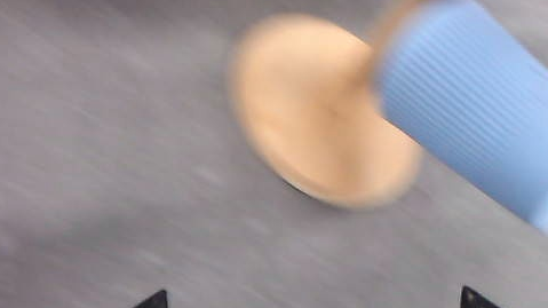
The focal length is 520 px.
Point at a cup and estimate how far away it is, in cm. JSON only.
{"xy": [462, 87], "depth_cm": 24.9}
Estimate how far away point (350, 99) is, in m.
0.384
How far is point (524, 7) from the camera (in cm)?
59.9
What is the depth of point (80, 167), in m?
0.313
